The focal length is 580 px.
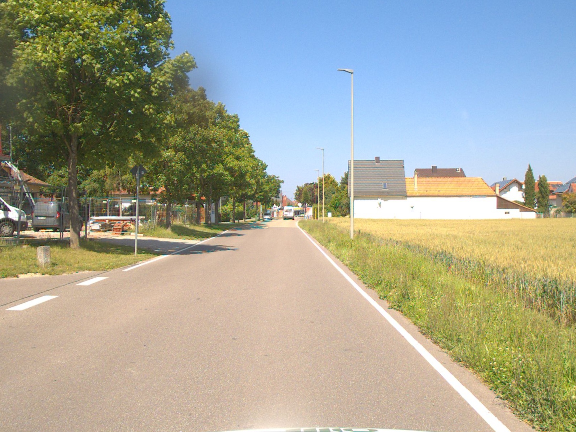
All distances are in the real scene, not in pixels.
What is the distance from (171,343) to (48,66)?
1129cm

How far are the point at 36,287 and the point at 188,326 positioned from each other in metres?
5.33

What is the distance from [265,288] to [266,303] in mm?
1980

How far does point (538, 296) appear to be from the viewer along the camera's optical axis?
9.25 metres

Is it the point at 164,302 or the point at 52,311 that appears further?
the point at 164,302

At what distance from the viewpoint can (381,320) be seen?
8423 mm

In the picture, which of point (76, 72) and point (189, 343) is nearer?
point (189, 343)

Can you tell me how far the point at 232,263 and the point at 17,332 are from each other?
1057 cm

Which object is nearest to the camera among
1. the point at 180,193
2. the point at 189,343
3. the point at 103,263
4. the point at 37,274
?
the point at 189,343

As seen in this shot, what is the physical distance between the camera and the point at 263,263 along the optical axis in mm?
17901

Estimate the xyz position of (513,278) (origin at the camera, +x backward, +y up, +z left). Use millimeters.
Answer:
(-10531, -1086, -4113)

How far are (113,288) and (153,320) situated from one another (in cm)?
380

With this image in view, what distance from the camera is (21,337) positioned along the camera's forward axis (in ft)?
23.8

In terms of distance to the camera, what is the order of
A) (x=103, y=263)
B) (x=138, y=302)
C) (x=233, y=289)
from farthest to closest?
(x=103, y=263), (x=233, y=289), (x=138, y=302)

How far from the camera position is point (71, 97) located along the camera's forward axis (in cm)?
1880

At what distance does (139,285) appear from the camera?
40.2 ft

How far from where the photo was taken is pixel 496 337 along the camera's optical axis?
625 cm

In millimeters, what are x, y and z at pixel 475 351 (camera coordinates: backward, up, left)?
(-5933, -1329, -1920)

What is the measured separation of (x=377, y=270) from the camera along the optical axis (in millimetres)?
12492

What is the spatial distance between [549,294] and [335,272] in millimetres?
6977

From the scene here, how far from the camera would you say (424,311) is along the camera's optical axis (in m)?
8.37

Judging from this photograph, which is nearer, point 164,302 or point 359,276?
point 164,302

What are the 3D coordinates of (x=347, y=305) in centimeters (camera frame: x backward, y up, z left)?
(-994, -145, -103)
